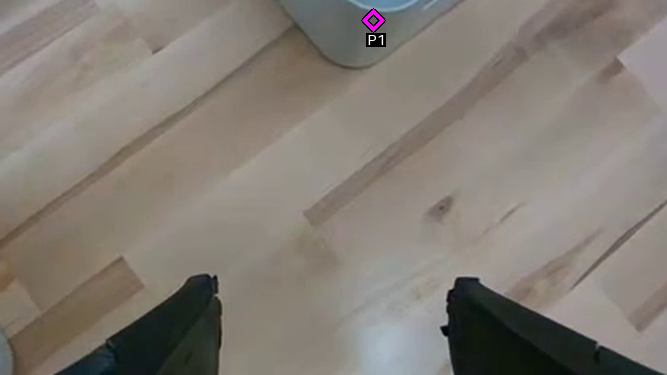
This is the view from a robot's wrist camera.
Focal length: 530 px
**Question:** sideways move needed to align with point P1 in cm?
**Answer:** Right: 3.1 centimetres.

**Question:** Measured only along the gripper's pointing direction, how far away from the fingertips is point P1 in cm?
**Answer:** 17.1 centimetres.

